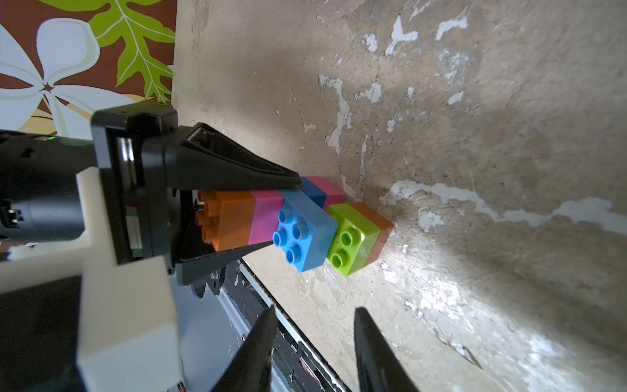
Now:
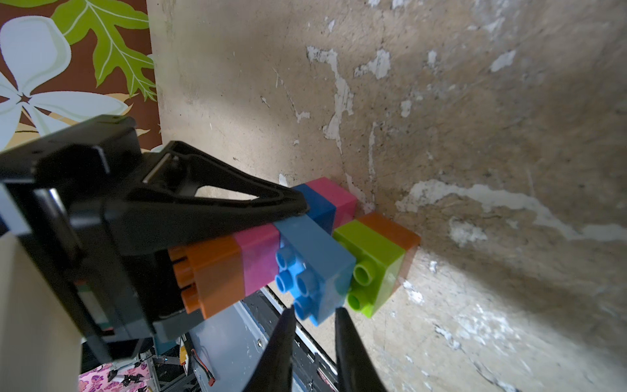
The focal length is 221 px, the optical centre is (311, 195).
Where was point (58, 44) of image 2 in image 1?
[90, 45]
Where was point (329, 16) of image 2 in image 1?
[339, 54]
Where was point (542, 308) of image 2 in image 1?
[480, 275]
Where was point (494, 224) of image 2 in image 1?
[449, 212]
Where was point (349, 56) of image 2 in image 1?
[351, 84]
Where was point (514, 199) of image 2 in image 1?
[462, 193]
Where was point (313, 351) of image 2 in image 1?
[297, 339]
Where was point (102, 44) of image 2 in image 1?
[129, 51]
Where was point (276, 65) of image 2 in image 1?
[291, 85]
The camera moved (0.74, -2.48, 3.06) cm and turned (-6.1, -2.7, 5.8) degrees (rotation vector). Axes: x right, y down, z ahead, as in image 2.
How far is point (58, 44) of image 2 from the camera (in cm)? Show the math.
Same point in image 1: (90, 45)
Lens distortion: small, but non-square pixels can throw off triangulation
Depth ~ 39.0 cm
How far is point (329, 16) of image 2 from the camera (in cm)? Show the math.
Same point in image 1: (339, 54)
Lens distortion: small, but non-square pixels can throw off triangulation
Depth ~ 13.8 cm
